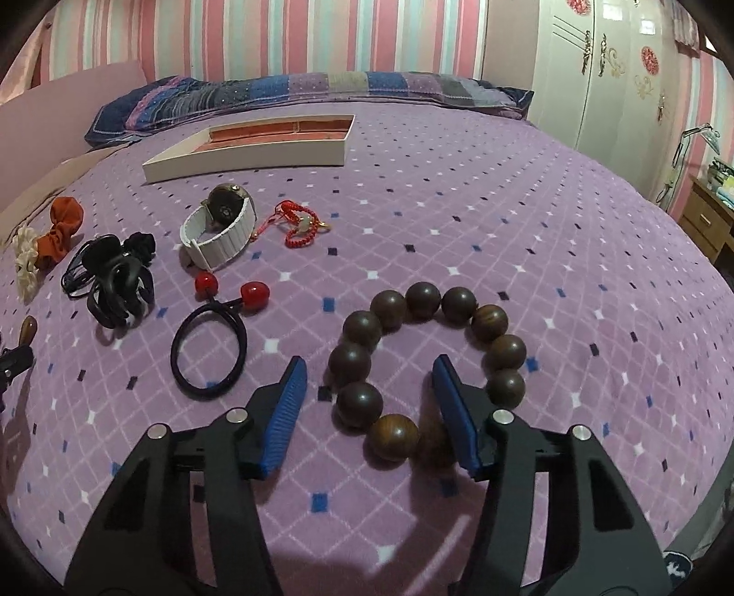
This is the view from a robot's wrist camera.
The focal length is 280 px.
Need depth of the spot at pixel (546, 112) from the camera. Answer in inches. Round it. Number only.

40

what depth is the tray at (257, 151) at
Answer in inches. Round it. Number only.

13

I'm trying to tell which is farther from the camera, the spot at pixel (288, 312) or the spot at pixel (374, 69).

spot at pixel (374, 69)

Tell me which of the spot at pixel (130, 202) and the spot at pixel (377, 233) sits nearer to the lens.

spot at pixel (377, 233)

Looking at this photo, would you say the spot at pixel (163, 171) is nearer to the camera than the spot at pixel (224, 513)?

no

